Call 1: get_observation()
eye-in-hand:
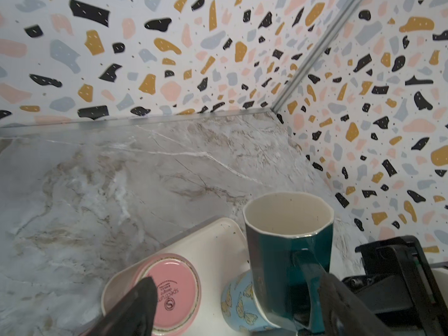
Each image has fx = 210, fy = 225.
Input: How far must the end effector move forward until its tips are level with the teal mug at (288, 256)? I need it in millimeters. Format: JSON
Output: {"answer_mm": 62}
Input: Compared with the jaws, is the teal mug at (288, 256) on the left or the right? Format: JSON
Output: {"answer": "right"}
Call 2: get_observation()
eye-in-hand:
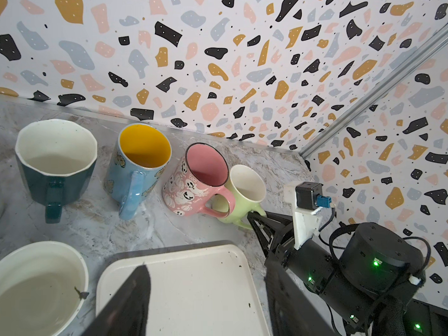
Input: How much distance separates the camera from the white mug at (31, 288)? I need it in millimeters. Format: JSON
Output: {"answer_mm": 262}
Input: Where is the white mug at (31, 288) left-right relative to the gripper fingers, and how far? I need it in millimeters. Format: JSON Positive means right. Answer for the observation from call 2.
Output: {"right_mm": -219}
